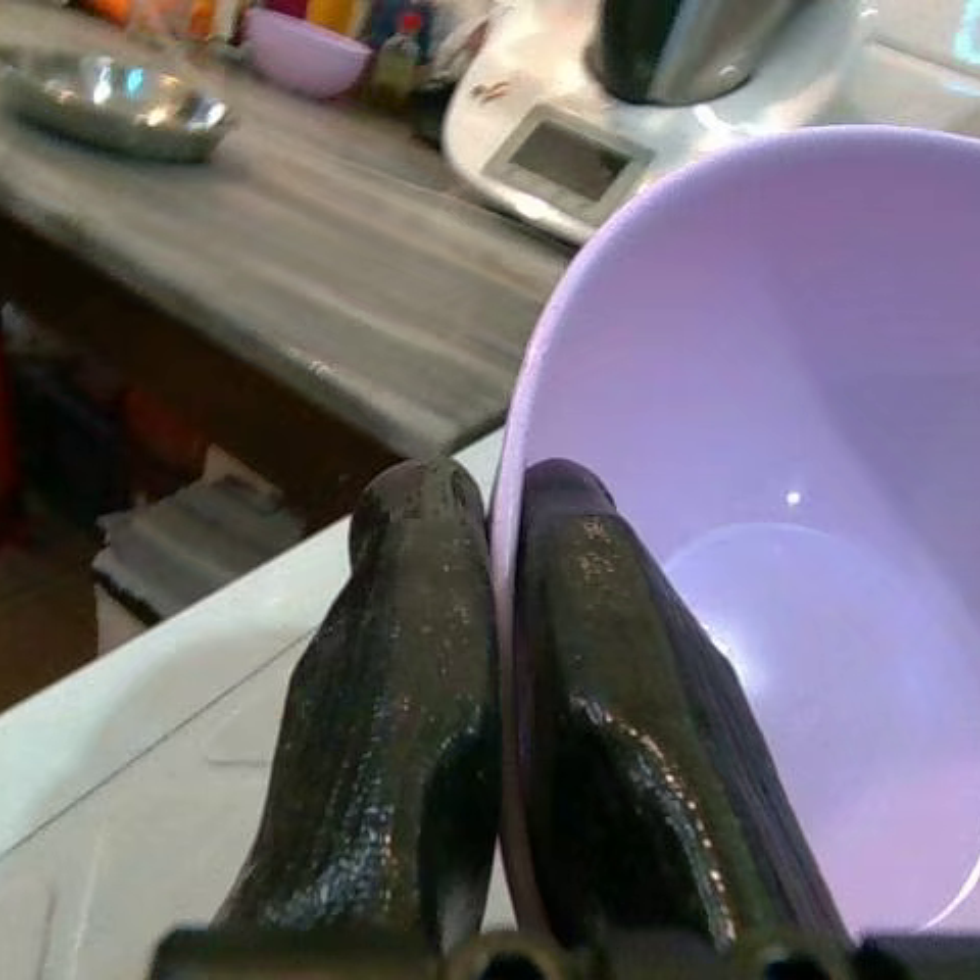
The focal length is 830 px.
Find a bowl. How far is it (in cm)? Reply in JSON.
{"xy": [307, 60], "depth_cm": 91.4}
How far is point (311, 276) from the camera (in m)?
0.432
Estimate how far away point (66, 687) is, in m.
0.174
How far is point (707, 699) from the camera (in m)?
0.061
